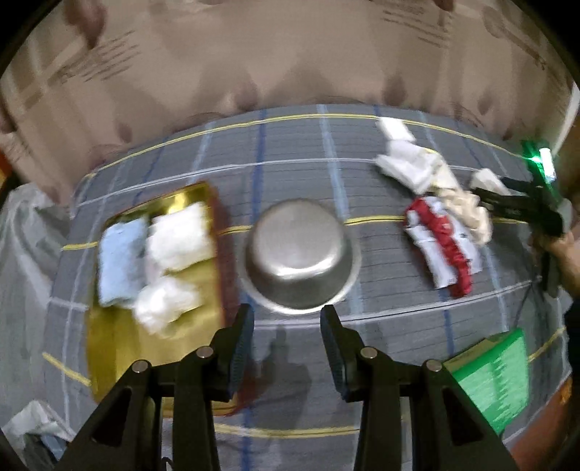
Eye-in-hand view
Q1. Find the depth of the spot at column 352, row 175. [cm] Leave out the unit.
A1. 28.0

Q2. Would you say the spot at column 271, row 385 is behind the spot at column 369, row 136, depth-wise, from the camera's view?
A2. No

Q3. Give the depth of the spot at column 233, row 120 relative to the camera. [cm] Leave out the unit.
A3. 35.5

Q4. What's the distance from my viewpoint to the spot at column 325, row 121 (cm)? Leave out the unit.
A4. 33.1

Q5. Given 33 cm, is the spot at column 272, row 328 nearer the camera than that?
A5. Yes

